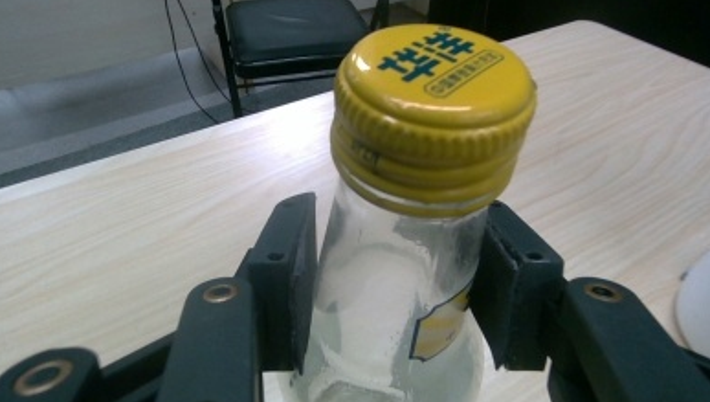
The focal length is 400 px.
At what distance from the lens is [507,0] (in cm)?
145.8

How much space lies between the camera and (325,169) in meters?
0.34

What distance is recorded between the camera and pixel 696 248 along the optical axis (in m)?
0.30

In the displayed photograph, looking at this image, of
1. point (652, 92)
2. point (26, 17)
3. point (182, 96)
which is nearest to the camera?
point (652, 92)

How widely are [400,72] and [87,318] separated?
26.4 cm

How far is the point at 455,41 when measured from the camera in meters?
0.07

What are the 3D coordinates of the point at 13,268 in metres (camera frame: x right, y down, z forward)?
(-0.229, 0.046, 0.261)

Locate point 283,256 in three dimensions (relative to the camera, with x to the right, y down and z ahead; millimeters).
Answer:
(-13, 10, 74)

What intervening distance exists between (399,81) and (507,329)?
0.171 ft

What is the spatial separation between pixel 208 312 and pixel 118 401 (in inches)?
0.75

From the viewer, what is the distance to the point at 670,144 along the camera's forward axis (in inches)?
15.48

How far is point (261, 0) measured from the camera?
3.856 ft

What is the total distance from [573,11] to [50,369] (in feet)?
5.21

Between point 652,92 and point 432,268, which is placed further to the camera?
point 652,92

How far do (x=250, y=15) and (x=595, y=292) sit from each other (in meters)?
1.21

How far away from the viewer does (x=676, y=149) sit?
387 mm

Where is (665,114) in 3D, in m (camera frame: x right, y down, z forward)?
(0.334, -0.093, 0.429)

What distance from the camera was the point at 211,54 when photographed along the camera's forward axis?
131.4cm

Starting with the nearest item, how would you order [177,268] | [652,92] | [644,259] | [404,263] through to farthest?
[404,263] → [177,268] → [644,259] → [652,92]

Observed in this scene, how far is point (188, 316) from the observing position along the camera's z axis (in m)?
0.06

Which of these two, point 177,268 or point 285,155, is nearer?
point 177,268

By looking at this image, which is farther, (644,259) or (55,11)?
(55,11)

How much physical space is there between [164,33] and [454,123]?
4.604 ft
